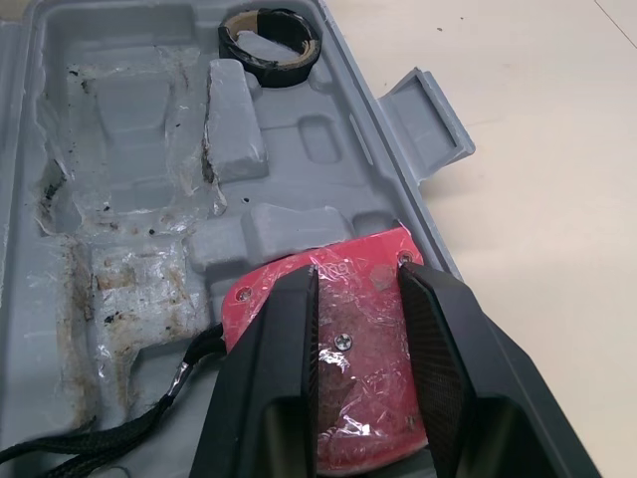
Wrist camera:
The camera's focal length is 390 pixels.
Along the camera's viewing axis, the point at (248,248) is 4.9 in out.
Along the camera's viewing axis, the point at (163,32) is 6.8 in out.
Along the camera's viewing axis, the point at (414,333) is 3.5 in out.
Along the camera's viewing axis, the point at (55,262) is 4.6 in out.
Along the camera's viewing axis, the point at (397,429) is 3.5 in out.
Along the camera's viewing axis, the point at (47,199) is 5.0 in out.
